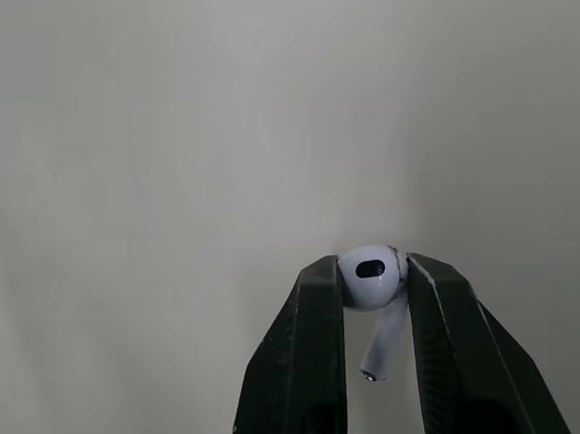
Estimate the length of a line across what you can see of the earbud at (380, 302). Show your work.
Actual size ≈ 2.6 cm
Endpoints: (369, 245), (392, 357)
Size in pixels = √((392 - 369)² + (357 - 245)²) = 114 px
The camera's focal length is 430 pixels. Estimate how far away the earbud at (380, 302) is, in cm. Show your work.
Distance from the camera = focal length · actual size / size in pixels = 430 · 2.6 / 114 = 9.8 cm
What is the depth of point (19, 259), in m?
0.122
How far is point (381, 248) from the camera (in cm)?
9.6
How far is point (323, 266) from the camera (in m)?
0.089
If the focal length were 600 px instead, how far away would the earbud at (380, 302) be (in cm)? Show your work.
Distance from the camera = focal length · actual size / size in pixels = 600 · 2.6 / 114 = 13.7 cm
